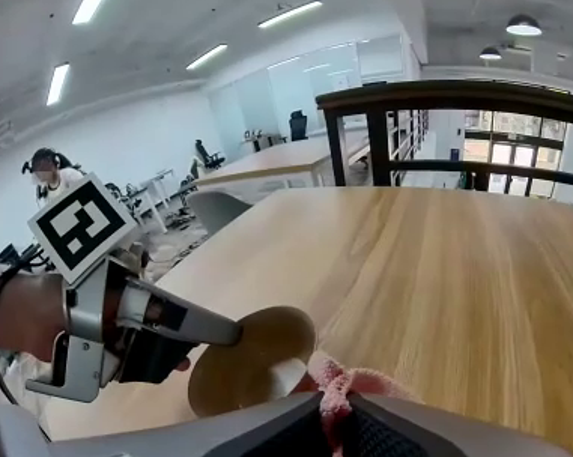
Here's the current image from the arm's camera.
Where along the depth axis is the spot at column 154, row 263, counting from the camera, in meters? Round it. Use a full sentence.
=> The camera sees the spot at column 154, row 263 at a depth of 2.9m.
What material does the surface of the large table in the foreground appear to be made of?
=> The surface of the table appears to be made of wood.
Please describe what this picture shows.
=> The picture shows a gripper holding a tilted bowl above a wooden table while another gripper in the foreground holds a pink cloth, with a bright office and a person in the background.
I'd like the distance from the camera to the spot at column 494, row 272. (in meters) Round it. Use a full sentence.
=> The camera is separated from the spot at column 494, row 272 by 0.2m.
From where this photo was taken, how far away is the bowl seen at column 248, row 357, in meters? Round it. Use a full sentence.
=> The bowl seen at column 248, row 357 sits 0.2m from the camera.
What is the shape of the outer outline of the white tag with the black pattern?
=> The tag has a square outline.
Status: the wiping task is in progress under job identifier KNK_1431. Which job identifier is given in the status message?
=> The job identifier given is KNK_1431.
Compute the depth of the spot at column 188, row 92 in camera coordinates. (in meters) Round it. Use a full sentence.
=> The camera sees the spot at column 188, row 92 at a depth of 6.2m.
